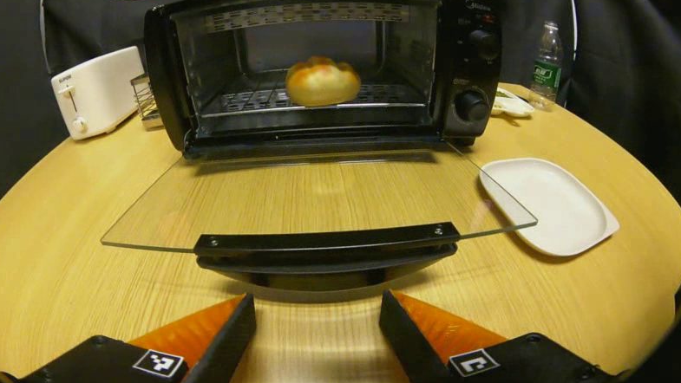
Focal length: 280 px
The z-distance from the camera to the electric oven located at (471,72) is 221 millimeters.
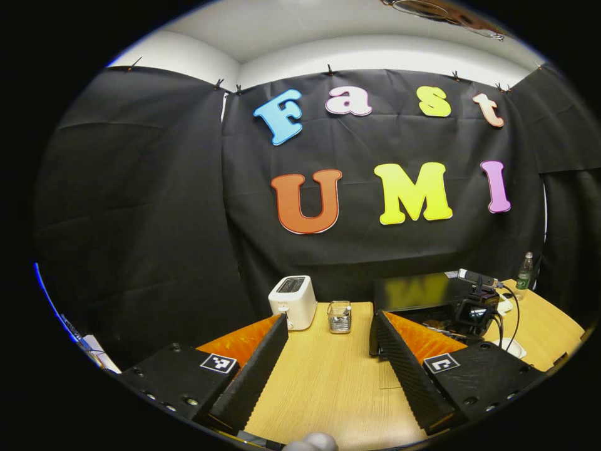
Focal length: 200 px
The z-distance from the camera to the white toaster located at (292,300) is 564 millimeters.
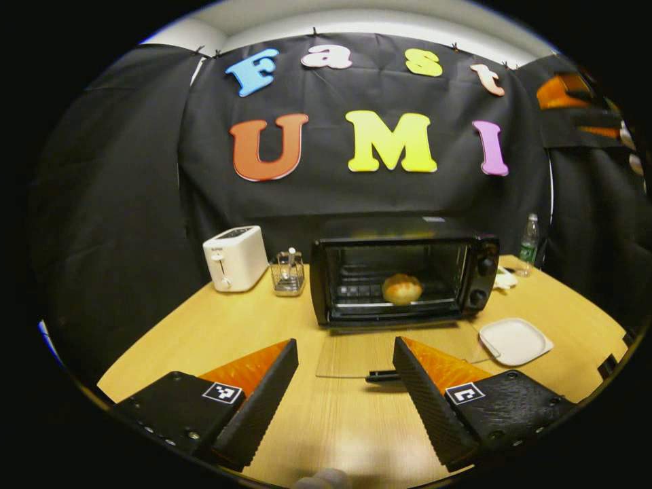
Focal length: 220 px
The z-distance from the camera to the spot at pixel (515,278) is 422 millimeters.
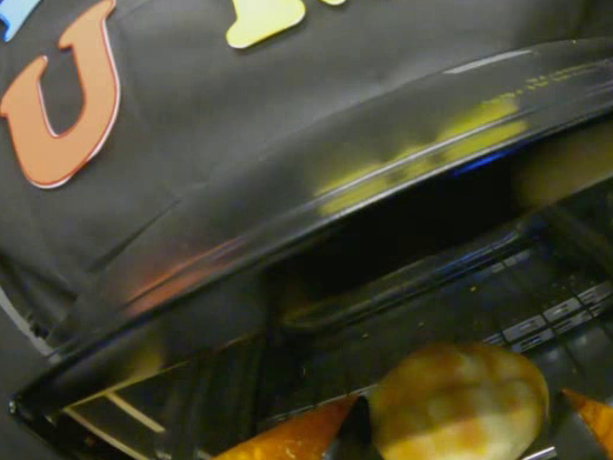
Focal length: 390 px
The z-distance from the camera to the spot at pixel (313,431) is 116 millimeters.
